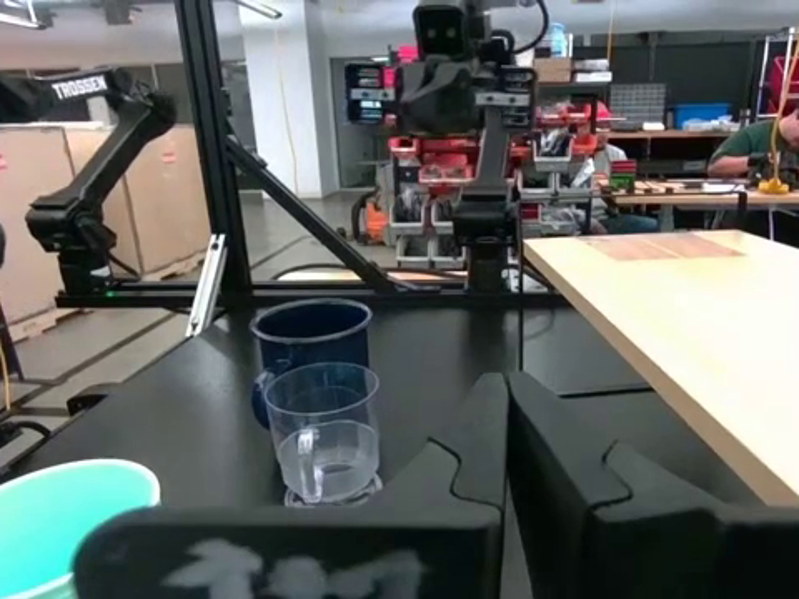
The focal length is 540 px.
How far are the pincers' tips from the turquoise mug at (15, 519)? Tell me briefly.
Straight-line range from the fingertips to the turquoise mug at (15, 519): 256 mm.
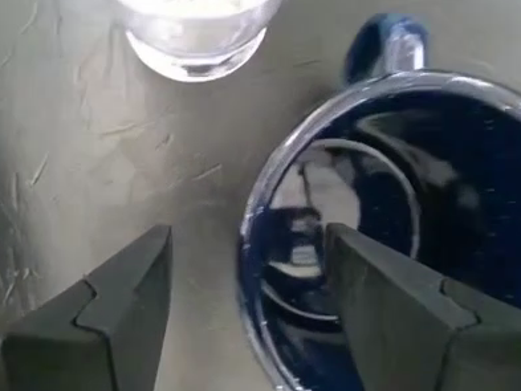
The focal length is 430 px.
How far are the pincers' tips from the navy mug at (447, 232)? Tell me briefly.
Straight-line range from the fingertips to the navy mug at (447, 232): 106 mm.
